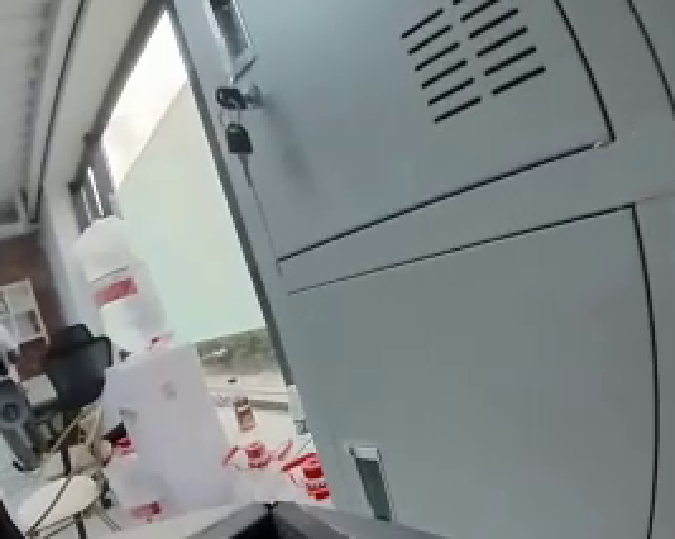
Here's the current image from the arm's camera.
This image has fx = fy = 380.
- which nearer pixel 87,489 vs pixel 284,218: pixel 284,218
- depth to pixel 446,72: 21.2 cm
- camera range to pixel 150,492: 124.6 cm
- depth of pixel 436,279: 24.6 cm
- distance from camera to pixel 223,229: 175.2 cm
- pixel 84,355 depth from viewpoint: 239.5 cm
